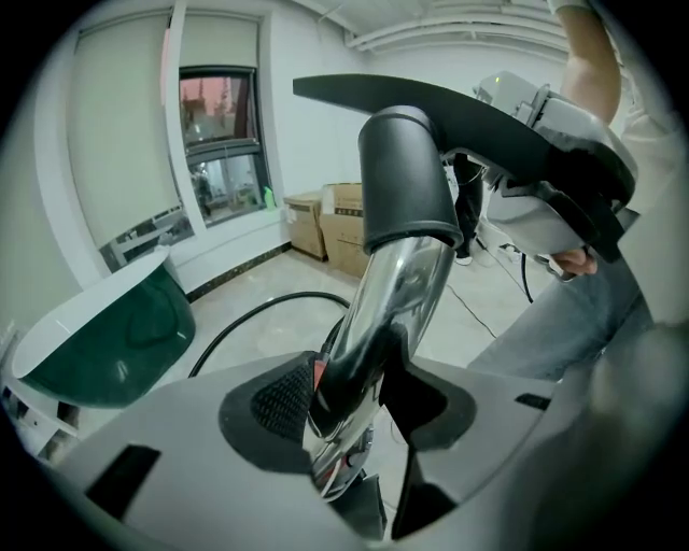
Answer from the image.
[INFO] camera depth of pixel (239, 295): 42.9 inches
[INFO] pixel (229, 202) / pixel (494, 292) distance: 94.0 inches
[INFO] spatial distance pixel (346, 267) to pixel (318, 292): 11.5 inches
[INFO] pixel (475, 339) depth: 28.6 inches
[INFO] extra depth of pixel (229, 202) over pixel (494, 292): 10.8 inches
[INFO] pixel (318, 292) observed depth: 42.8 inches
